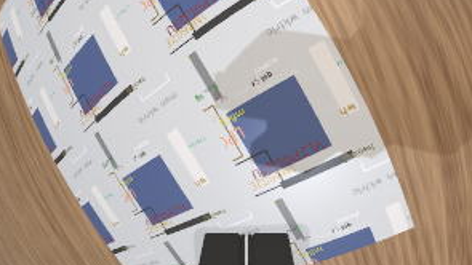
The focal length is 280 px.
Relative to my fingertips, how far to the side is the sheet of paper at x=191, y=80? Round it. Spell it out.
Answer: Three centimetres to the left.
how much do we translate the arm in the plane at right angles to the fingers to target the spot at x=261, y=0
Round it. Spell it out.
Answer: One centimetre to the right; nine centimetres up.
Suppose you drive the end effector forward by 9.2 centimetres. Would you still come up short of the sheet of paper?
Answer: No.
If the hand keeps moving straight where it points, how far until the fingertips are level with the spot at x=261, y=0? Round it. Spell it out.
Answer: Five centimetres.
